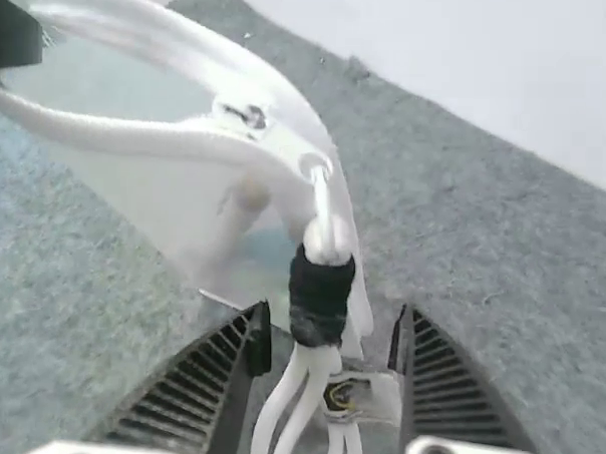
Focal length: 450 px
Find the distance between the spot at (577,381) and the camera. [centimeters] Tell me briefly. About 26.2 cm from the camera.
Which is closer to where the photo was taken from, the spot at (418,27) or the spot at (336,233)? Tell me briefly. It's the spot at (336,233).
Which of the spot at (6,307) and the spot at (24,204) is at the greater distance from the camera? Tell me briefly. The spot at (24,204) is further away.
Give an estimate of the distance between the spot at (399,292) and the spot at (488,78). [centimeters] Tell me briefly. 22.5 cm or so.
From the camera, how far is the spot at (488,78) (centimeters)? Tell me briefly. 40.0 cm or so.
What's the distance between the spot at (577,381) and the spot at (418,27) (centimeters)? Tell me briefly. approx 32.5 cm
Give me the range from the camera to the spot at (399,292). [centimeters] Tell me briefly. The camera is 29.9 cm from the spot at (399,292).
